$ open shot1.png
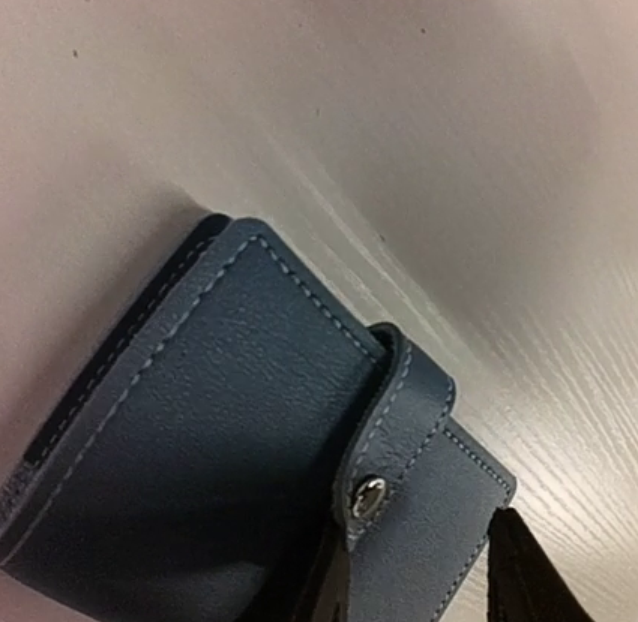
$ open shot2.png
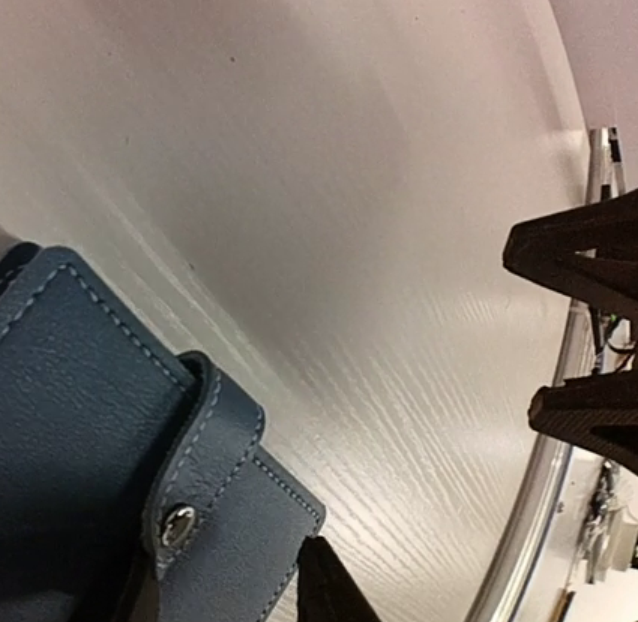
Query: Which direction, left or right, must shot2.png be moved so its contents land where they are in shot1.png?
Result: right
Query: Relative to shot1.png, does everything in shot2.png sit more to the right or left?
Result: left
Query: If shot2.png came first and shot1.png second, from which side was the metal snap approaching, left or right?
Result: left
